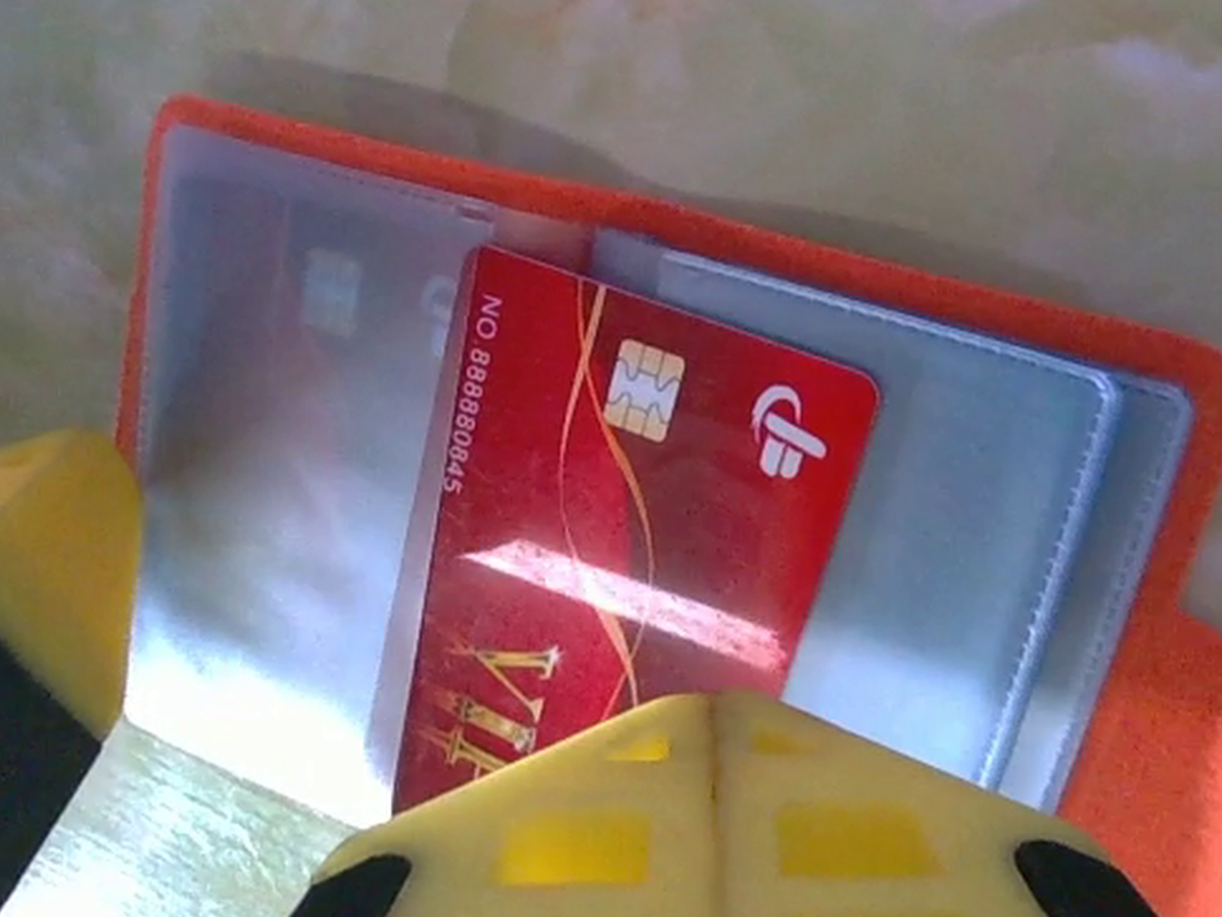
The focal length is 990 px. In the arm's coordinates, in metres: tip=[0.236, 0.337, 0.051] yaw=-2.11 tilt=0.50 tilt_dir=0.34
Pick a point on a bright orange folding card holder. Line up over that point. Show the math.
Bright orange folding card holder: pixel (1205, 779)
Where the gripper would land: (808, 623)
Gap right in the picture: about 0.045 m
Gap up in the picture: about -0.015 m
Picture right, in the arm's axes = (cos(yaw), sin(yaw)) = (cos(-2.11), sin(-2.11)) = (-0.513, -0.858)
Picture up, in the arm's axes = (-sin(yaw), cos(yaw)) = (0.858, -0.513)
Move = gap right * picture right + gap up * picture up = 0.045 * (-0.513, -0.858) + (-0.015) * (0.858, -0.513) = (-0.036, -0.031) m
New position = tip + move = (0.236, 0.337) + (-0.036, -0.031) = (0.200, 0.306) m
Length of the move = sqrt((-0.036)^2 + (-0.031)^2) = 0.048 m
Already lined up (within 0.02 m)? 0.048 >= 0.02, so no
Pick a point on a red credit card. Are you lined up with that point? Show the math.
Red credit card: pixel (650, 463)
Where the gripper would land: (808, 623)
Gap right in the picture: about -0.019 m
Gap up in the picture: about 0.020 m
Picture right, in the arm's axes = (cos(yaw), sin(yaw)) = (cos(-2.11), sin(-2.11)) = (-0.513, -0.858)
Picture up, in the arm's axes = (-sin(yaw), cos(yaw)) = (0.858, -0.513)
Move = gap right * picture right + gap up * picture up = -0.019 * (-0.513, -0.858) + 0.020 * (0.858, -0.513) = (0.027, 0.006) m
New position = tip + move = (0.236, 0.337) + (0.027, 0.006) = (0.263, 0.343) m
Length of the move = sqrt(0.027^2 + 0.006^2) = 0.028 m
Lined up (within 0.02 m)? 0.028 >= 0.02, so no
